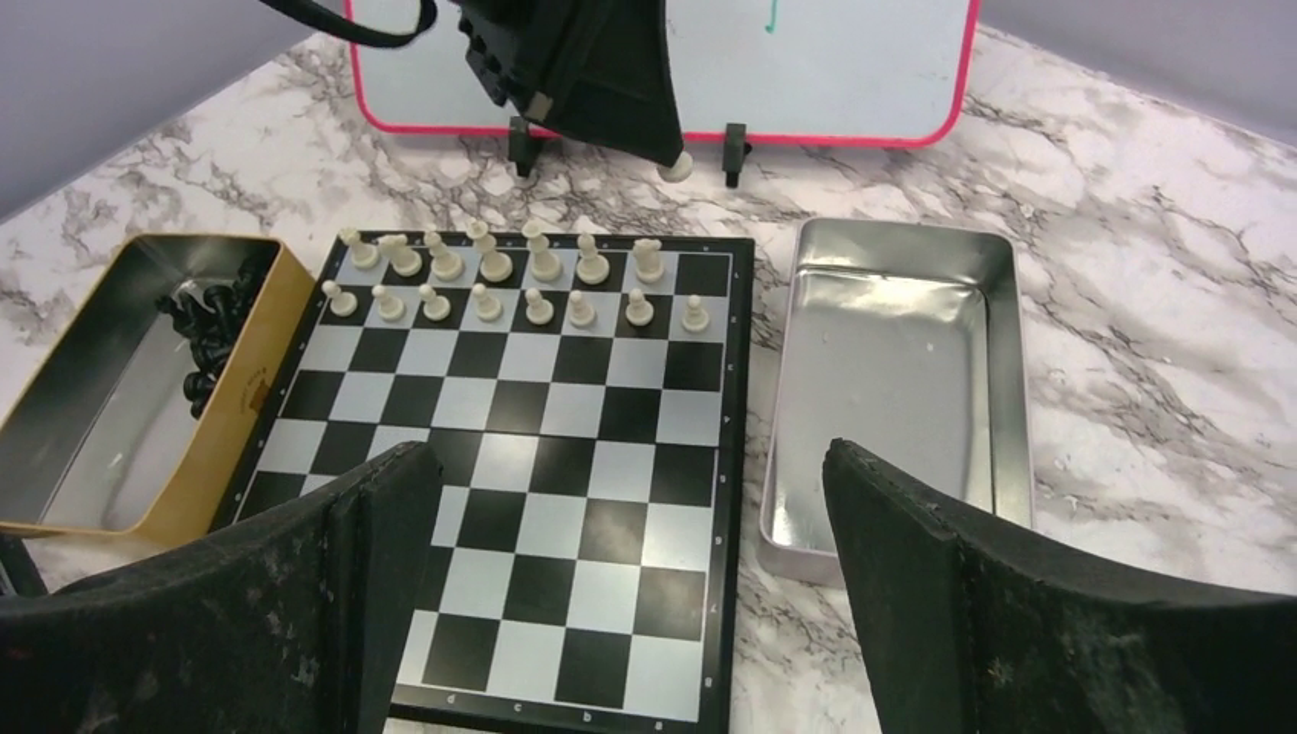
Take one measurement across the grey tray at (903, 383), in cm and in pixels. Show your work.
Physical size ≈ 12.3 cm
Edges: (777, 398), (1026, 414)
Size in pixels = √((1026 − 777)² + (414 − 398)²) = 250 px
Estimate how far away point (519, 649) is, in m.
0.307
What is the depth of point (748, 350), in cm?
37.5
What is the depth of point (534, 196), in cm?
47.3
